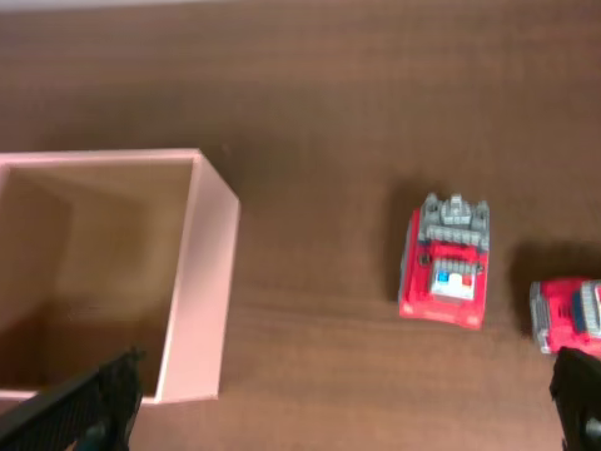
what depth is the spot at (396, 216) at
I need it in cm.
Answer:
roughly 39.8 cm
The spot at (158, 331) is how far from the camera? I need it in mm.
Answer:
roughly 399 mm
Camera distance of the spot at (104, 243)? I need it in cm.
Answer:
roughly 44.8 cm
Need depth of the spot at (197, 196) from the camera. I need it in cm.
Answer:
roughly 33.4 cm
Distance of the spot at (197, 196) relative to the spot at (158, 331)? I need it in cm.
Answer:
roughly 14.9 cm
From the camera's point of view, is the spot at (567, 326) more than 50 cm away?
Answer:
nope
